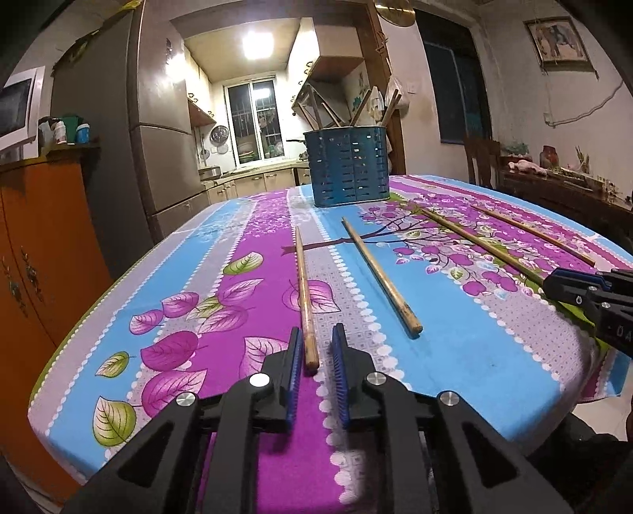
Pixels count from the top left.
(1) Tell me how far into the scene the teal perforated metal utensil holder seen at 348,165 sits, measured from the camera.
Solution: The camera is 15.6 inches from the teal perforated metal utensil holder seen at 348,165.
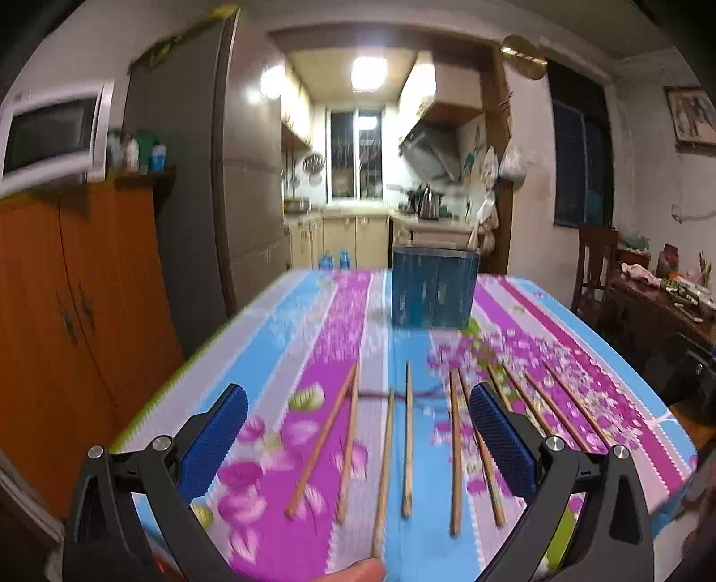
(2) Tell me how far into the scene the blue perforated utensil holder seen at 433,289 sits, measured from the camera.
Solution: The camera is 17.7 inches from the blue perforated utensil holder seen at 433,289.
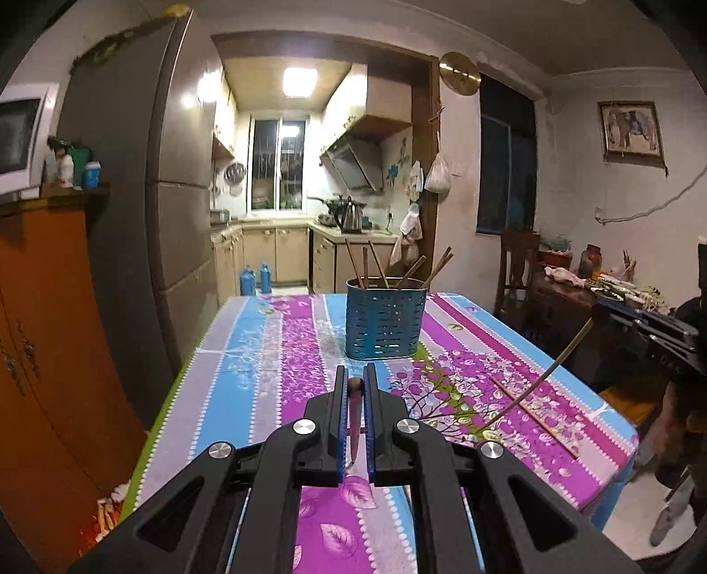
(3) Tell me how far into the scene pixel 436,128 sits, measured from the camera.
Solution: The camera is 58.8 inches from pixel 436,128.
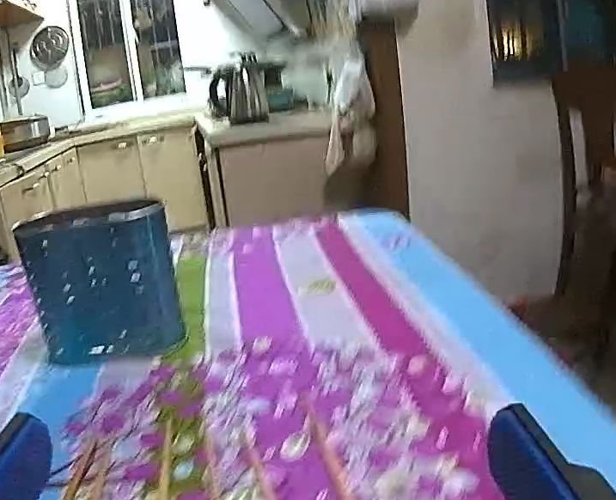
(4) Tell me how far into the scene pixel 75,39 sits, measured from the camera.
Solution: The camera is 127.2 inches from pixel 75,39.
